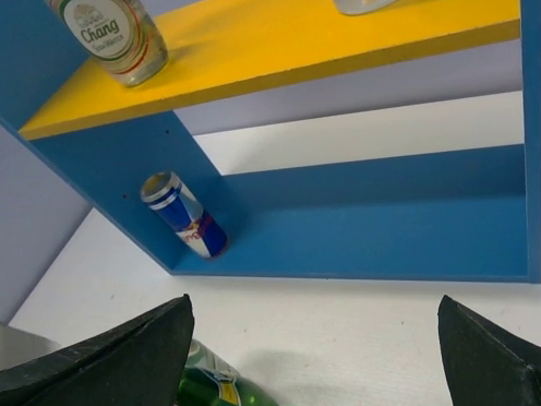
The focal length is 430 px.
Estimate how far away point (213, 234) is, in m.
0.60
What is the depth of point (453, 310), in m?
0.13
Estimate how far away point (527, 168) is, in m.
0.32
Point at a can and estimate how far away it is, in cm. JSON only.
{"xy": [165, 193], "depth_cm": 52.9}
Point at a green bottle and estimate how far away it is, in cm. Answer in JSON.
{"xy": [226, 399], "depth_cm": 35.3}
